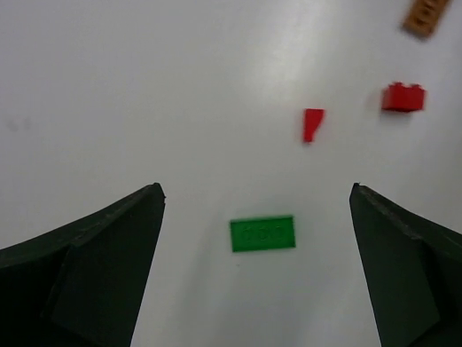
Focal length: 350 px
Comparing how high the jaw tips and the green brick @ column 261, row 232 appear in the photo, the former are higher.
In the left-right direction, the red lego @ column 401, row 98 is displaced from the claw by 126mm to the right.
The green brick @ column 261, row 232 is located 209mm from the end effector's fingertips.
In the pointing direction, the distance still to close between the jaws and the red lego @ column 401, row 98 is 155mm.
